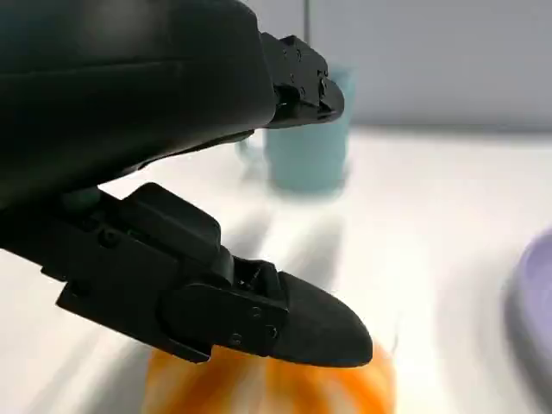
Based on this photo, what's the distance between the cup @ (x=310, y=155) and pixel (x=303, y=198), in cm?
around 4.7cm
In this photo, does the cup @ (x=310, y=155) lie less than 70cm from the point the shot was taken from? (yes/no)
yes
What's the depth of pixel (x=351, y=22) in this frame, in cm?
around 38.7cm
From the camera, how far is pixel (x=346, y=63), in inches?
around 16.3in
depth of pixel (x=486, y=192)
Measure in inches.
around 12.2in
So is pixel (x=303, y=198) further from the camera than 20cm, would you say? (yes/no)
yes
